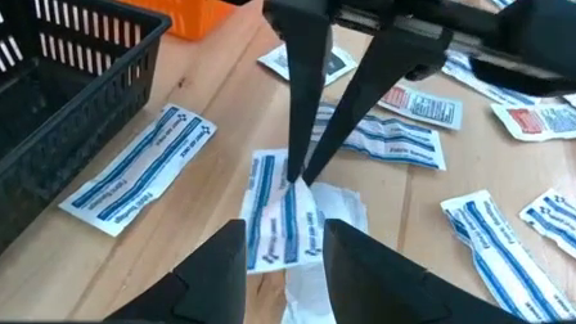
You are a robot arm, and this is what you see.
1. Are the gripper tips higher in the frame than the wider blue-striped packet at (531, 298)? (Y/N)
Y
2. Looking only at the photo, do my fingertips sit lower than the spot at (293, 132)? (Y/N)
Y
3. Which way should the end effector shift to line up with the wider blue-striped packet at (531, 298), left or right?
right
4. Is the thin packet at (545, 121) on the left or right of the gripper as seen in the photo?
right
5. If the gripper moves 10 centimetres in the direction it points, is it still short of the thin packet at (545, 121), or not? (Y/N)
Y
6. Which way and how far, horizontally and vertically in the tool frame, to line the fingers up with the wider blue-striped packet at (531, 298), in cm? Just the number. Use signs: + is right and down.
[11.8, 6.4]
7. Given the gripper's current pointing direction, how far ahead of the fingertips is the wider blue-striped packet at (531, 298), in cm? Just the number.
6.0
